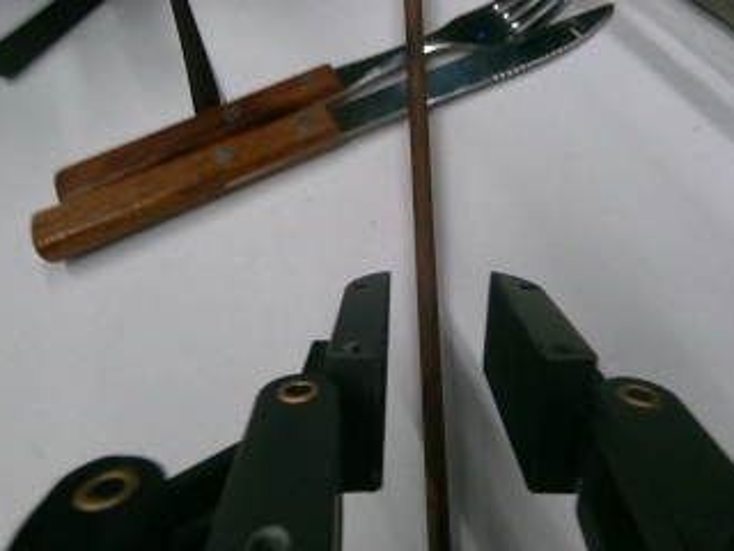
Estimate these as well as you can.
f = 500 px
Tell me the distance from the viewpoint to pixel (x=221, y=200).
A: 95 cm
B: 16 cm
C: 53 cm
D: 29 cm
B: 16 cm
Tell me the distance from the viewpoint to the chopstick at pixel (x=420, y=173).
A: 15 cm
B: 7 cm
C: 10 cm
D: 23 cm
A: 15 cm
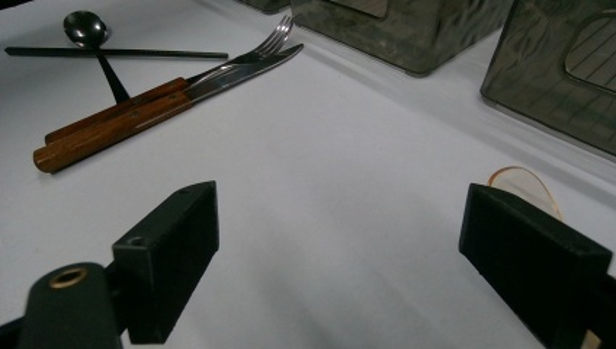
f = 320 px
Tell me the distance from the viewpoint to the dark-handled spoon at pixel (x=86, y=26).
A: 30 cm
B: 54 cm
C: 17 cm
A: 30 cm
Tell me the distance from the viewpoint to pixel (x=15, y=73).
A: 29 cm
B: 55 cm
A: 29 cm
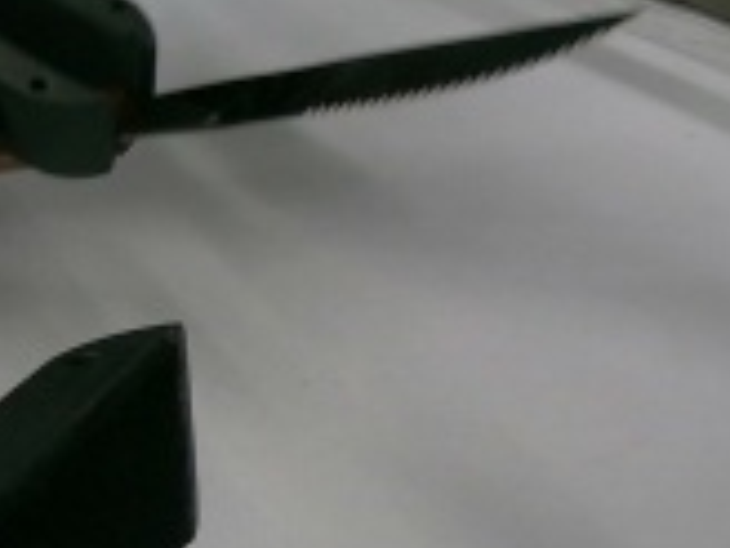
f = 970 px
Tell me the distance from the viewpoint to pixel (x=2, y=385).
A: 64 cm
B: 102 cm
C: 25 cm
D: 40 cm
C: 25 cm
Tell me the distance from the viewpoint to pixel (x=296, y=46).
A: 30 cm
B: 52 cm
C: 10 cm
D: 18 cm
A: 30 cm
